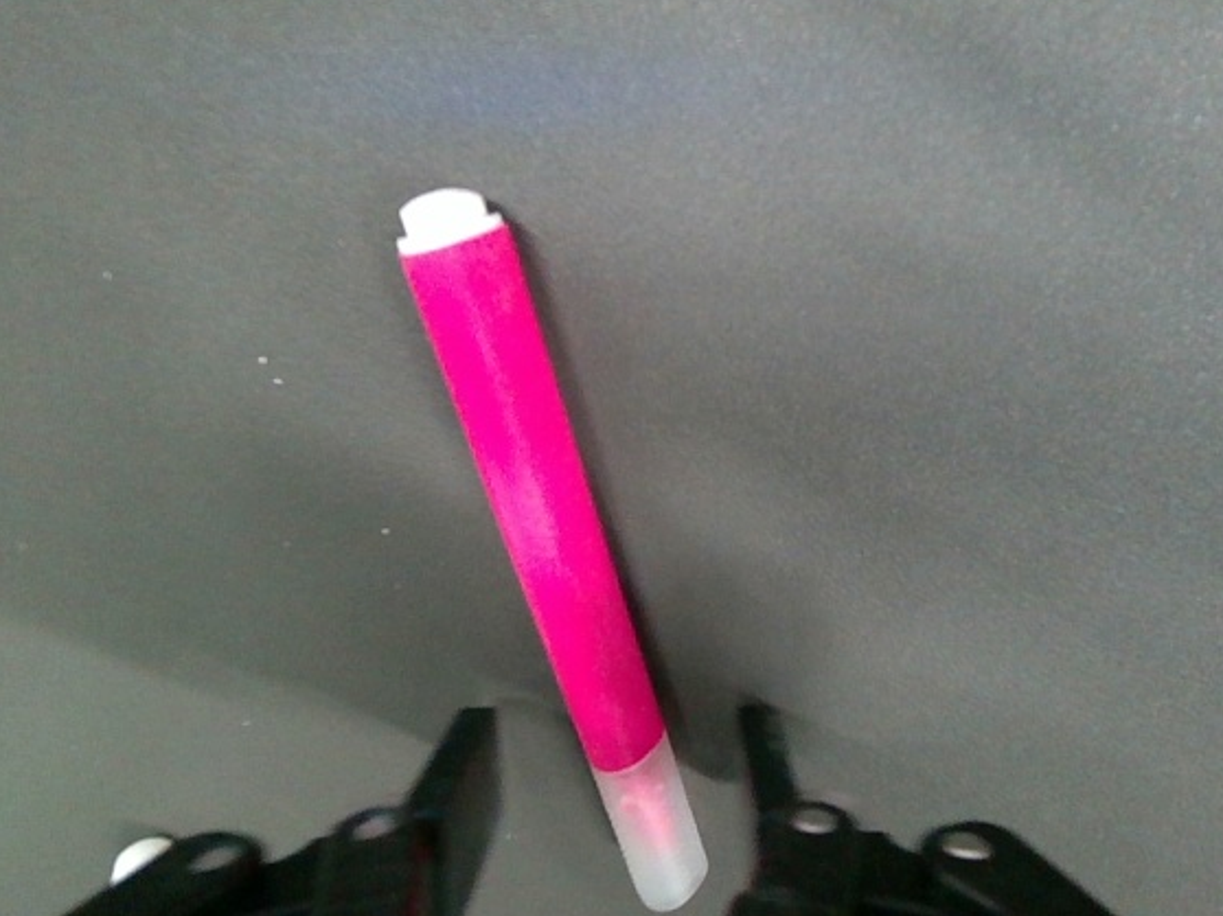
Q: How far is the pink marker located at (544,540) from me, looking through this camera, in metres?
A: 0.132
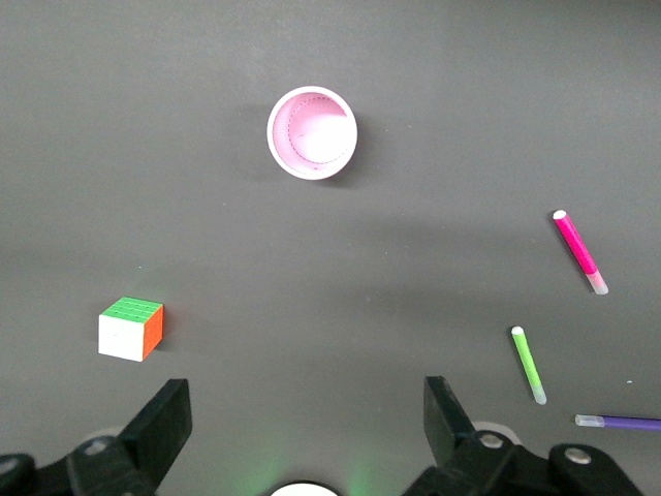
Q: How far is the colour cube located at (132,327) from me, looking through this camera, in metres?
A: 0.526
